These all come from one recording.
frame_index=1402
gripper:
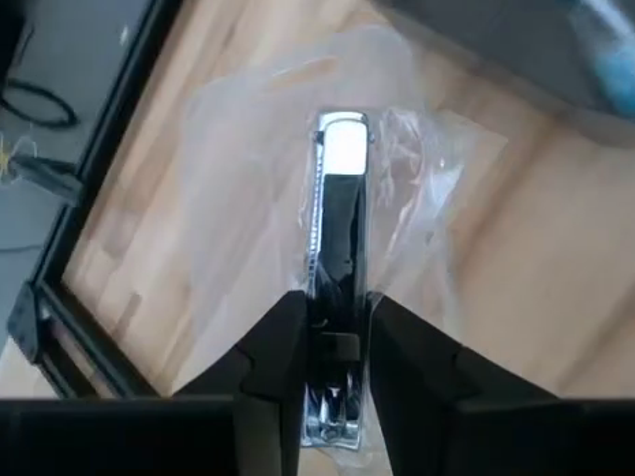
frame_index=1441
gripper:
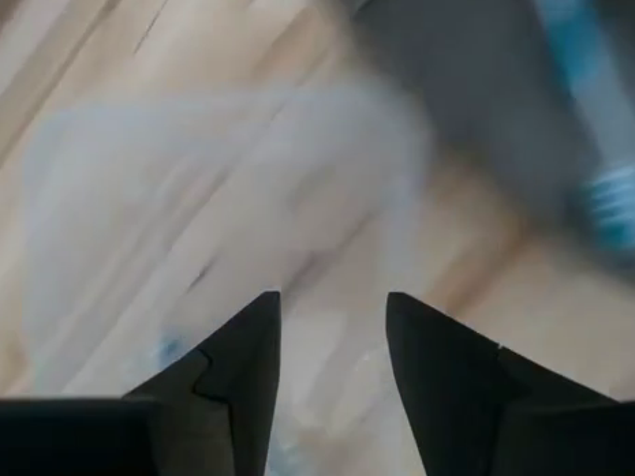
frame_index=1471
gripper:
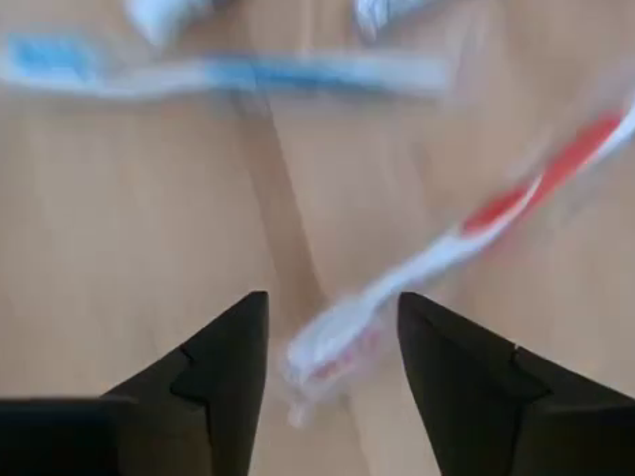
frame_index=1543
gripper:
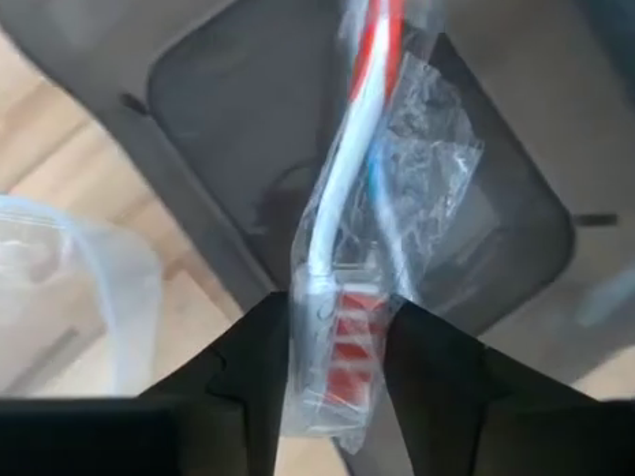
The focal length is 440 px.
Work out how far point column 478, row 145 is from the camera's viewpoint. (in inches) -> ~7.4 inches
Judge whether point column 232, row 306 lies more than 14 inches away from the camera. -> No
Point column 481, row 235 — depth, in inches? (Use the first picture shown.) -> ~10.2 inches
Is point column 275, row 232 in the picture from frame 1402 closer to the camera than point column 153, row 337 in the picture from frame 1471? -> No
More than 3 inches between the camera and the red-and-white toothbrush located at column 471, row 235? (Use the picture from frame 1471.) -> Yes
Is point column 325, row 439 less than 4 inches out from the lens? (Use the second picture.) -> No
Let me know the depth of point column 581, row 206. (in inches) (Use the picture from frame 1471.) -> ~6.4 inches
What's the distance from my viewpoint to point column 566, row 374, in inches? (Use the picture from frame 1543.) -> ~7.8 inches
